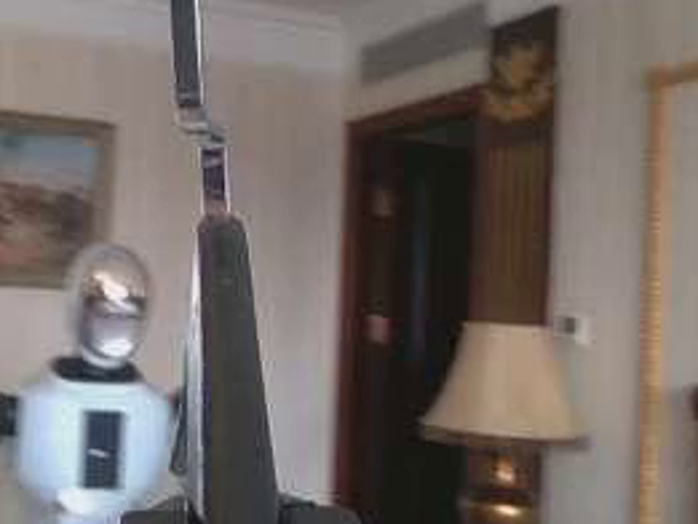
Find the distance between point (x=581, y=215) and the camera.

Roughly 122.9 in.

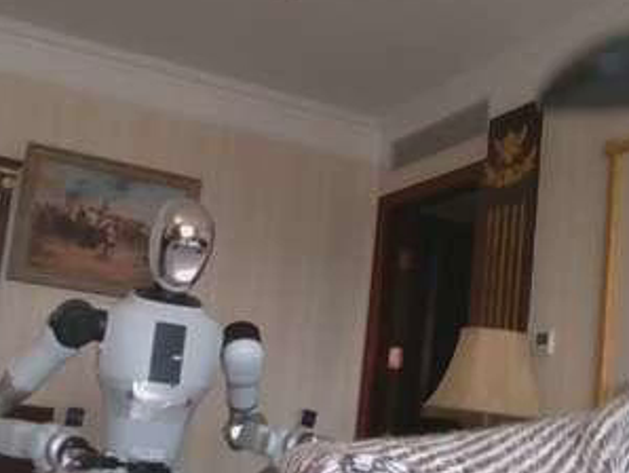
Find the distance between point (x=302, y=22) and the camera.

Roughly 135.1 in.

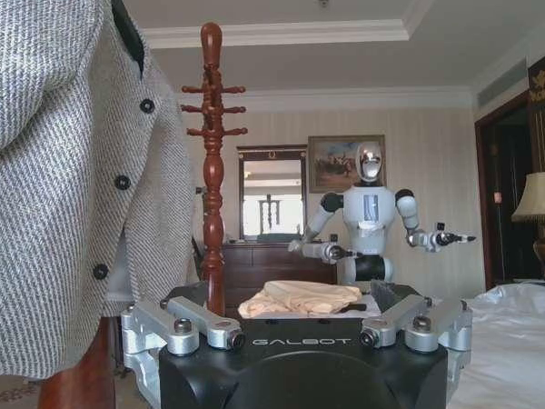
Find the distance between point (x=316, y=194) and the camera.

Roughly 149.1 in.

